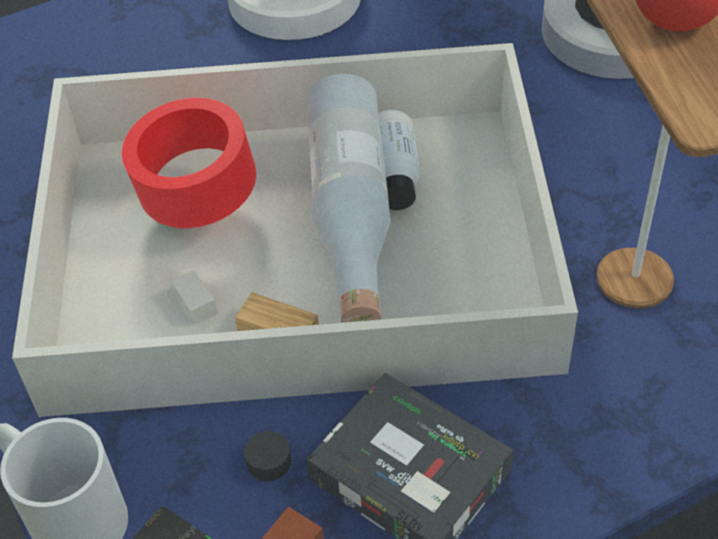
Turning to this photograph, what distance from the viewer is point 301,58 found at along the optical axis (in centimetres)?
114.2

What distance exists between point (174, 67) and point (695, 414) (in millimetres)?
592

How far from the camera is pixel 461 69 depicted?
1035mm

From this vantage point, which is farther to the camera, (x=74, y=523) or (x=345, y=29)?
(x=345, y=29)

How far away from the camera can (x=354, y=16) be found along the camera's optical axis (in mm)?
1180

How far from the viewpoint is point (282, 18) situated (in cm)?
113.5

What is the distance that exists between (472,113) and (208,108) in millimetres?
253

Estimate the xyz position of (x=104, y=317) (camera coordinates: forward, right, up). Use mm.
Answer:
(939, -204, -38)

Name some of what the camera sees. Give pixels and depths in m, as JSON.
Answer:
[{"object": "box", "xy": [409, 463], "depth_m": 0.812}]

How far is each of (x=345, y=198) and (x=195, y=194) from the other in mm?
119

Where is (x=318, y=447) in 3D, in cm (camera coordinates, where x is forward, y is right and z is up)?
(82.3, -2.9, -12.4)

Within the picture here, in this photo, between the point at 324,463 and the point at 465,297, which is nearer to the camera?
the point at 324,463

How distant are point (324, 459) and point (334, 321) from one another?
14.3 centimetres

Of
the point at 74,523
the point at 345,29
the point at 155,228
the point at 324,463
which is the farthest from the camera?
the point at 345,29

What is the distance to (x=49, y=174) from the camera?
94.6cm

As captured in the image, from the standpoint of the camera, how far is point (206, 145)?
100.2 centimetres

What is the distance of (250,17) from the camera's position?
115.0cm

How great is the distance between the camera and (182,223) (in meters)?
0.948
